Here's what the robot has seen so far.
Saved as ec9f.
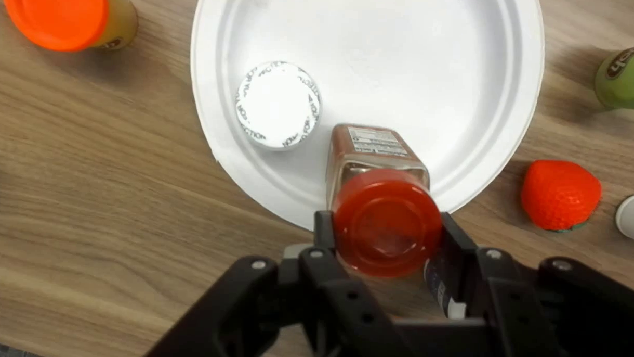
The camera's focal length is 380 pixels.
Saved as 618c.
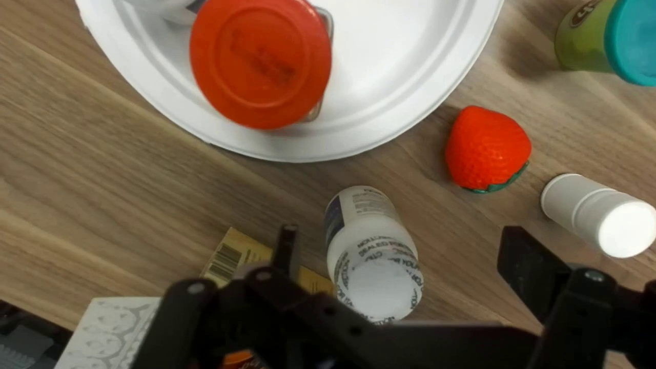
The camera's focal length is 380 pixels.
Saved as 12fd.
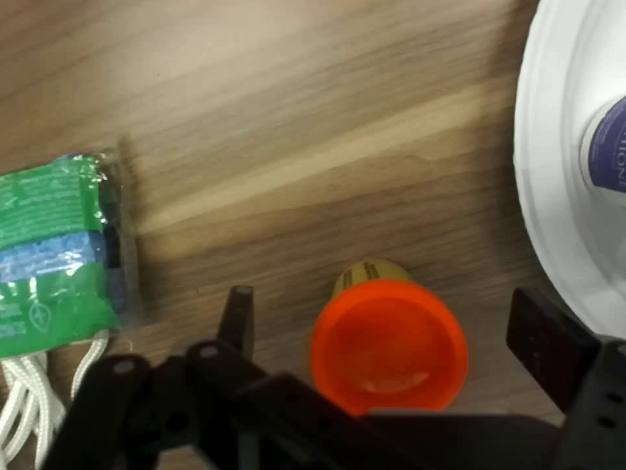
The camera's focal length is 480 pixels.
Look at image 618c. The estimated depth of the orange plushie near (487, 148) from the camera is 19.5 centimeters.
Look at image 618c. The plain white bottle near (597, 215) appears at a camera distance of 19.9 centimeters.
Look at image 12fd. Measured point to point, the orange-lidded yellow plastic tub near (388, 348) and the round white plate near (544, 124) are 9.4 centimeters apart.
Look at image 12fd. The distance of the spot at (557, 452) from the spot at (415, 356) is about 8.2 centimeters.
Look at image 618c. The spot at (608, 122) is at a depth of 23.3 centimeters.
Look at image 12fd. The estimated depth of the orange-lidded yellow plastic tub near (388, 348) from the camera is 15.8 centimeters.
